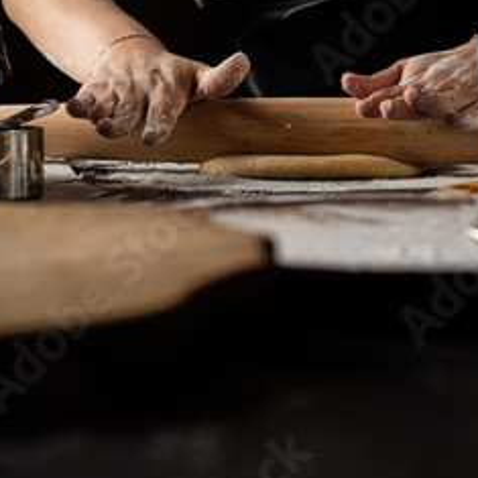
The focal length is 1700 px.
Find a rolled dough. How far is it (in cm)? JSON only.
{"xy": [310, 165], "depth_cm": 129.1}
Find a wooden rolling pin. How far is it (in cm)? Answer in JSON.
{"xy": [269, 135], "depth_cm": 134.3}
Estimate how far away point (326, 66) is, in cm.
172.4
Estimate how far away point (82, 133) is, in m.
1.364
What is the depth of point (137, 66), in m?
1.362
